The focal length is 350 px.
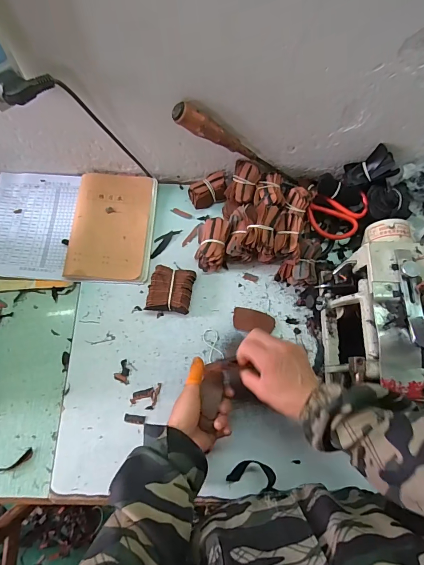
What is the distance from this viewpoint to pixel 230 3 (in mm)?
409

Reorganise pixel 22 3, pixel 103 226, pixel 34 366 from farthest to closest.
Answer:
pixel 103 226 > pixel 34 366 > pixel 22 3

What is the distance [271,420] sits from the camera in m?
0.546

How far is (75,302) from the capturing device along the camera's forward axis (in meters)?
0.596

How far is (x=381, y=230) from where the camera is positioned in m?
0.502

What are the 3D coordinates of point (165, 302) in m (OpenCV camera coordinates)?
(-0.076, 0.032, 0.566)

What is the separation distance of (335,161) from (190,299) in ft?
1.165

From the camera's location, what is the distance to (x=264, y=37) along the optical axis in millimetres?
430

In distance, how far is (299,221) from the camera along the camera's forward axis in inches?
22.29

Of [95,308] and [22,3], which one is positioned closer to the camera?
[22,3]

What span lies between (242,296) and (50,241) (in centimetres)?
36.2

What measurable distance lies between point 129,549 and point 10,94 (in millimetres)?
514

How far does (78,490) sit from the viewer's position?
50.3 cm

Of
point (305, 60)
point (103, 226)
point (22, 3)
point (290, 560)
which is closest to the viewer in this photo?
point (290, 560)

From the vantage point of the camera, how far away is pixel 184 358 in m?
0.567

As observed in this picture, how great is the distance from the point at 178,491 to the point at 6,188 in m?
0.602

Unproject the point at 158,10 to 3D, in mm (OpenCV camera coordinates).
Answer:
(-65, -326, 413)

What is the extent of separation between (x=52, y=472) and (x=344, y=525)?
416 millimetres

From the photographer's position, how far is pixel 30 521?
1105 mm

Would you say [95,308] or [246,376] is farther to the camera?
[95,308]

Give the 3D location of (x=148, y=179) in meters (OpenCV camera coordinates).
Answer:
(-0.120, -0.196, 0.656)

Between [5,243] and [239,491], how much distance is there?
561 mm
